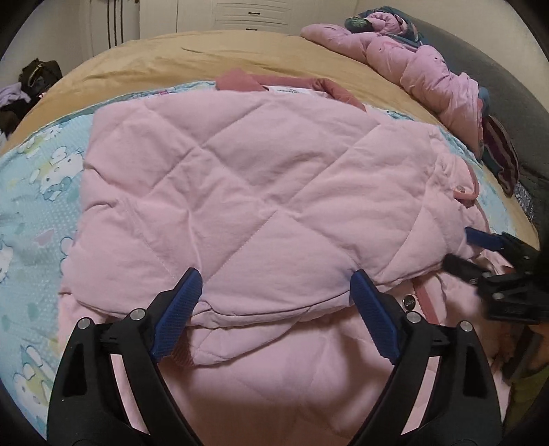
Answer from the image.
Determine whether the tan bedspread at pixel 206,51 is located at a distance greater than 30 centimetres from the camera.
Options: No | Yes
Yes
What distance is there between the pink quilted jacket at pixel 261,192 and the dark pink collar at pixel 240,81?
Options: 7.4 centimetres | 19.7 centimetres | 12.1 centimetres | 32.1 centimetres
19.7 centimetres
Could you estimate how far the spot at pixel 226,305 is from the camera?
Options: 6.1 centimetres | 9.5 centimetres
9.5 centimetres
